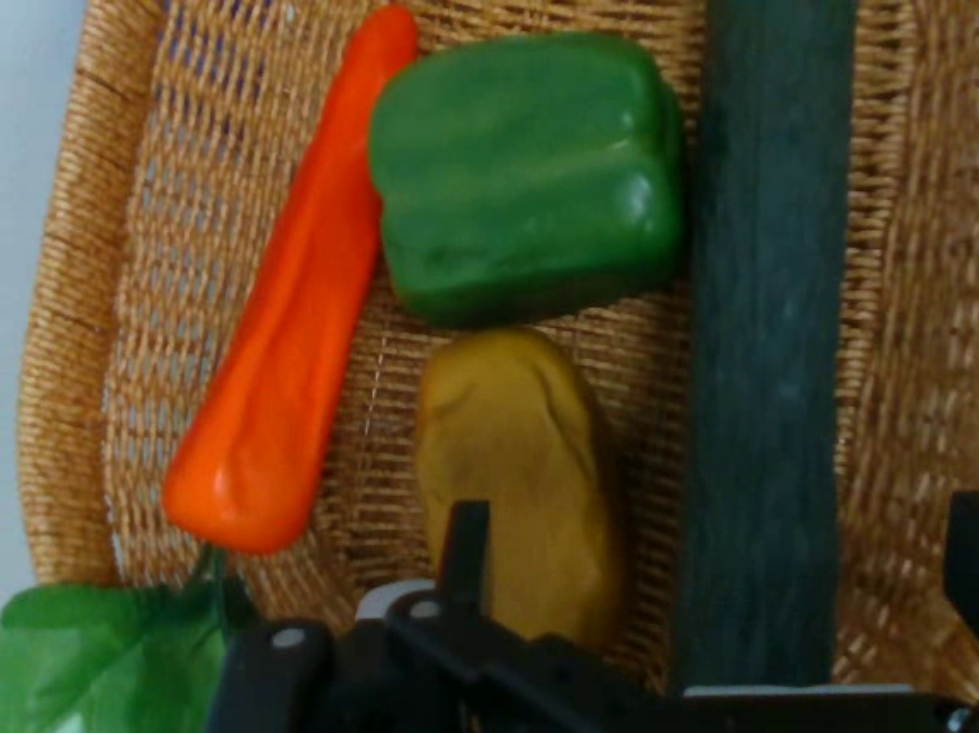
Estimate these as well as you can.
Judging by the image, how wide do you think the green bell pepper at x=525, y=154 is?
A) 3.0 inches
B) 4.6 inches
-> A
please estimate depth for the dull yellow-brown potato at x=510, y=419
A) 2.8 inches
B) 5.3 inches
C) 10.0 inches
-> C
